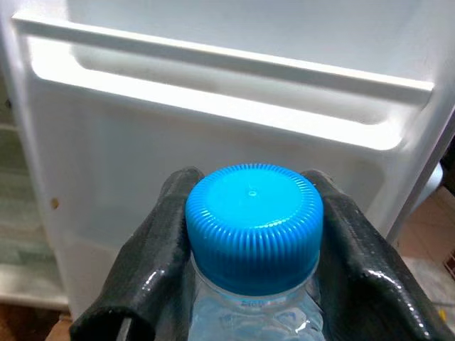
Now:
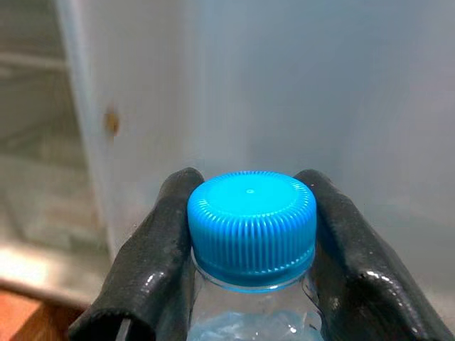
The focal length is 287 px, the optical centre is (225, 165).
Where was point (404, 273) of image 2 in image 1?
on the gripper
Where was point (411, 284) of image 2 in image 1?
on the gripper
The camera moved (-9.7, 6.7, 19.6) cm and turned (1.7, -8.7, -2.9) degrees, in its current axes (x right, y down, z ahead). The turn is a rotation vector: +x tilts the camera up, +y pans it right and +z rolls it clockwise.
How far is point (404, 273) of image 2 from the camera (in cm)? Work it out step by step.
Same point in image 1: it moves with the camera, so can't triangulate
Estimated depth ~ 5.8 cm
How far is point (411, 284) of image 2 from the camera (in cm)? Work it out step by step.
Same point in image 1: it moves with the camera, so can't triangulate
Estimated depth ~ 5.7 cm
